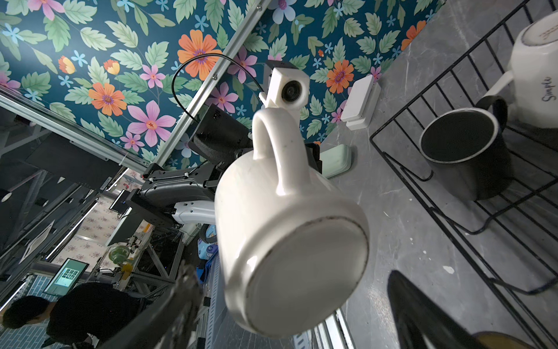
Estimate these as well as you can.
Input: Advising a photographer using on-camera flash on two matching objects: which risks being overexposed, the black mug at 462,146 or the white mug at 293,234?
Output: The white mug
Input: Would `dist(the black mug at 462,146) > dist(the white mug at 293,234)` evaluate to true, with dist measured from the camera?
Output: Yes
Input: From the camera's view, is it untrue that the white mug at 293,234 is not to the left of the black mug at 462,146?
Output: Yes
